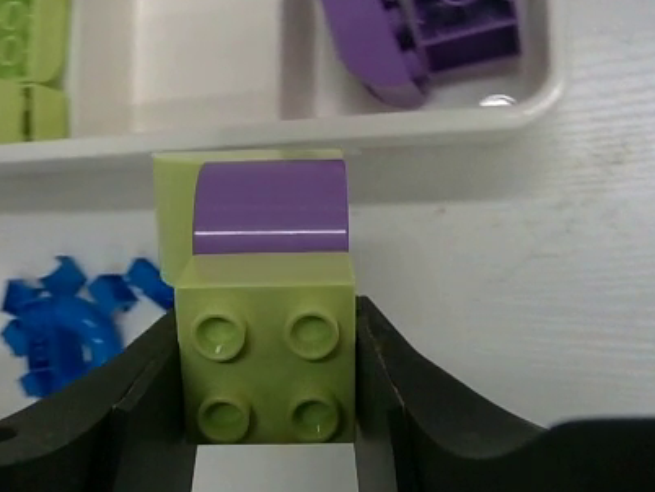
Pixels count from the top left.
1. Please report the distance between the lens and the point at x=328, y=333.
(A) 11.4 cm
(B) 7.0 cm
(A) 11.4 cm
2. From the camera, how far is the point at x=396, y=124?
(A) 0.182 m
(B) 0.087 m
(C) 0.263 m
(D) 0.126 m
(A) 0.182 m
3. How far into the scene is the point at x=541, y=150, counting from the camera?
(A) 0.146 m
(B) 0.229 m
(B) 0.229 m
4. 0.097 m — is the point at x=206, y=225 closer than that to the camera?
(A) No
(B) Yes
(A) No
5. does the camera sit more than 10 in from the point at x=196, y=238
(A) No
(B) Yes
(A) No
